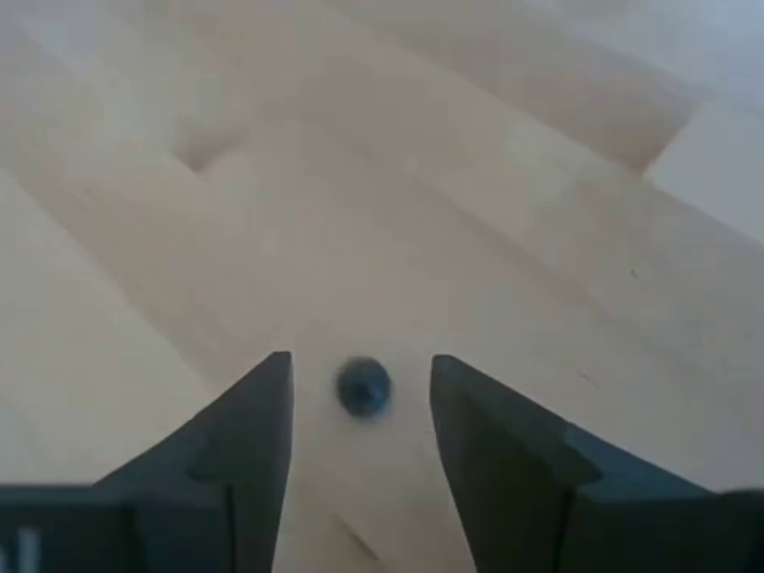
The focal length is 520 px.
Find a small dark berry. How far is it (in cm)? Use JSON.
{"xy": [365, 387], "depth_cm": 15.0}
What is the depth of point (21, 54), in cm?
24.9
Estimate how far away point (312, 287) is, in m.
0.173
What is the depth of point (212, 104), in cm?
21.7
